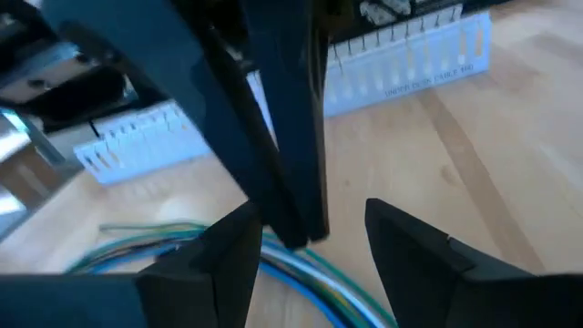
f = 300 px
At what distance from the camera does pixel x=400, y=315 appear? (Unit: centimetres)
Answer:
about 8.3 centimetres
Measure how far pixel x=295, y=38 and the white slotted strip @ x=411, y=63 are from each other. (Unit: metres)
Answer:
about 0.217 metres
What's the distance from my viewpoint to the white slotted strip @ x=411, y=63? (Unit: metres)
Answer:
about 0.250 metres
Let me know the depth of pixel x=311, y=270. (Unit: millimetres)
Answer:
about 147 millimetres
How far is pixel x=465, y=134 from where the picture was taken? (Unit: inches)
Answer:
about 7.7 inches
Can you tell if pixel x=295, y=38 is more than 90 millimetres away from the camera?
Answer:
nope
